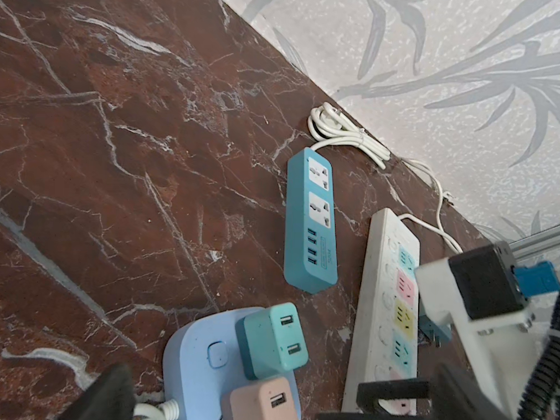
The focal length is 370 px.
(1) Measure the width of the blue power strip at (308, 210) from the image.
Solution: Width-wise, the blue power strip at (308, 210) comes in at 56 mm.
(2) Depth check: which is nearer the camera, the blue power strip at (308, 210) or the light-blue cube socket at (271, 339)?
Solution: Measured from the camera, the closer of the blue power strip at (308, 210) and the light-blue cube socket at (271, 339) is the light-blue cube socket.
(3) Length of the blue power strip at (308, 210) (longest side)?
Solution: In the real world, the longest dimension of the blue power strip at (308, 210) is about 161 mm.
